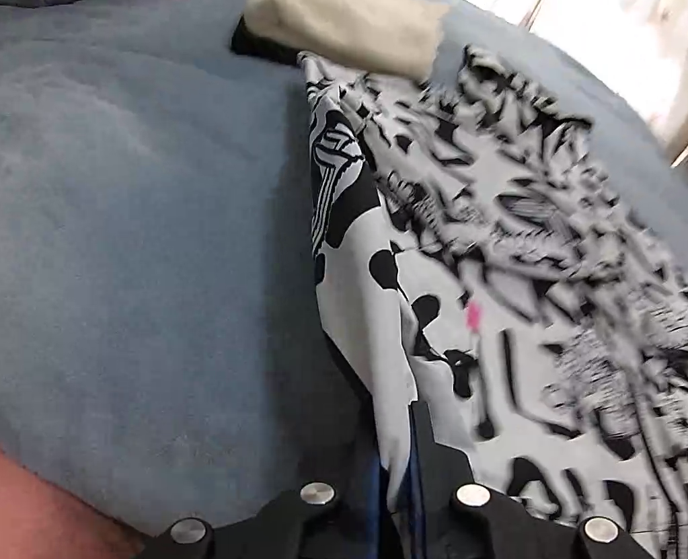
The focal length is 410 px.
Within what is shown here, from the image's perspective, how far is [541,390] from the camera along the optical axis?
0.859 feet

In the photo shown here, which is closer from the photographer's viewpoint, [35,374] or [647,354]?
[35,374]

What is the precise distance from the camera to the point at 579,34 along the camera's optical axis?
110.1 centimetres

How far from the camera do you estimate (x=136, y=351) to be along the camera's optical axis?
207 mm

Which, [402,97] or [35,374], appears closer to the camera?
[35,374]

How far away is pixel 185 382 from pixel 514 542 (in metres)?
0.191

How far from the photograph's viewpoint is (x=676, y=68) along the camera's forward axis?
984mm

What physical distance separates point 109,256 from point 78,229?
0.037 meters

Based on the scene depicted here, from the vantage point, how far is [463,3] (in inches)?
40.80

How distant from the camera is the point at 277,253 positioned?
0.282 m

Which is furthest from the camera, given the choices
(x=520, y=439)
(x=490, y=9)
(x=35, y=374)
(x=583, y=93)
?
(x=490, y=9)

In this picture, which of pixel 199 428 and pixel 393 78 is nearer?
pixel 199 428

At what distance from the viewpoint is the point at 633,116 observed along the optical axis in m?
0.995

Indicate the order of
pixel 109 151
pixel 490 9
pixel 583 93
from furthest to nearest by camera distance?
1. pixel 490 9
2. pixel 583 93
3. pixel 109 151

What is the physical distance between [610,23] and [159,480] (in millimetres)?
1670

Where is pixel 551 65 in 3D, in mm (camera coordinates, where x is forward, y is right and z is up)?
(930, 553, 609)

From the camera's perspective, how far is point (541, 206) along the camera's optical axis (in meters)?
0.425

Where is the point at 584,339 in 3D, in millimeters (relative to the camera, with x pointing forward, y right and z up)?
(313, 208, -50)

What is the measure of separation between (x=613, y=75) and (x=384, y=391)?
1656 mm

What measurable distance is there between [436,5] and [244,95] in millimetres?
415

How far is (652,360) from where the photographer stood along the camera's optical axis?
1.096 ft

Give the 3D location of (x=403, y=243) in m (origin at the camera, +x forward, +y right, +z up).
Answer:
(0.319, 0.046, 0.028)

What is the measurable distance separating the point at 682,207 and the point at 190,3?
1.098m
